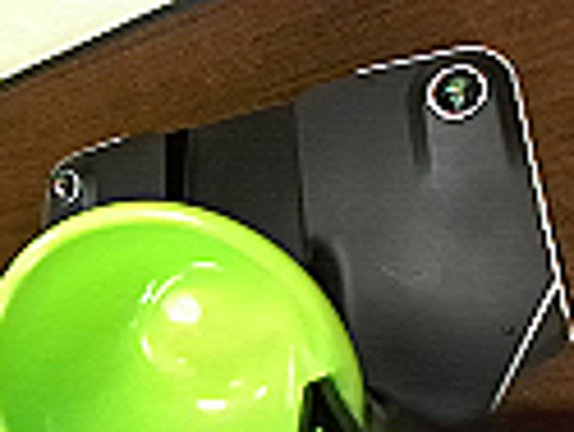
**When you look at this photo, can you tell me which of the two, the small bowl at (172, 328) or pixel (287, 80), is positioned farther away from the camera that took it? Format: JSON**
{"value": "pixel (287, 80)"}

**Is the distance from the camera to pixel (98, 181) greater than the distance to pixel (392, 186)? Format: JSON**
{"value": true}

**Depth estimate for pixel (2, 402), please. In inches, please. Format: JSON**
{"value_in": 5.4}

